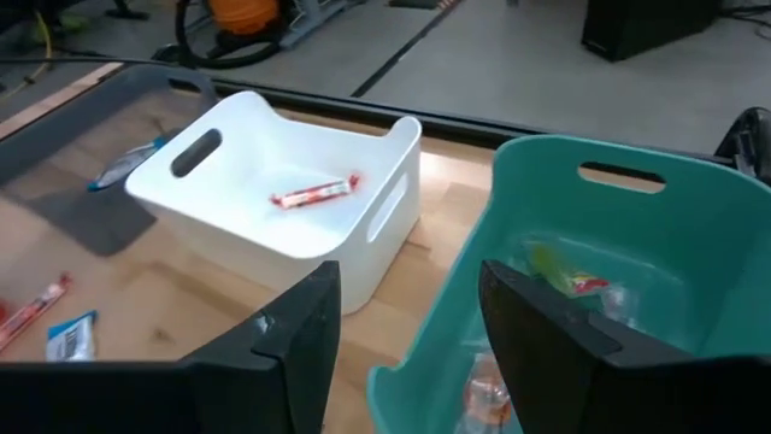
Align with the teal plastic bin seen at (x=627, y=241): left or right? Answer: Right
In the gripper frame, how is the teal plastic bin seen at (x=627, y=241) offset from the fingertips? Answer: Right 151 mm; down 52 mm; forward 140 mm
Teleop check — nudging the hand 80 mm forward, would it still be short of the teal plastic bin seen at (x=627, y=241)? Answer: Yes
